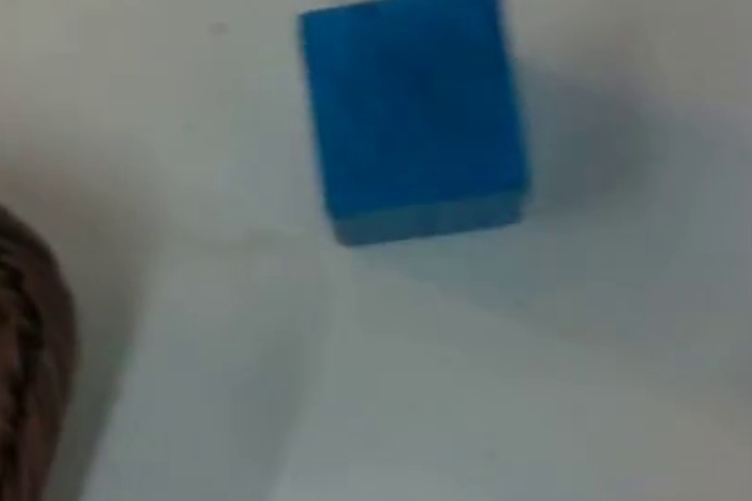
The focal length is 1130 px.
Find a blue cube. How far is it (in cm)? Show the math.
Location: (414, 105)
Endpoints: (314, 129), (519, 99)
Apparent size = sqrt((519 - 314)^2 + (129 - 99)^2) = 207 px
Actual size ≈ 4.8 cm
Depth = focal length * actual size / apparent size = 1130 * 4.8 / 207 = 26.2 cm
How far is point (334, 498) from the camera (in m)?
0.313
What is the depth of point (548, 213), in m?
0.311
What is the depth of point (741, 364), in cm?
30.3
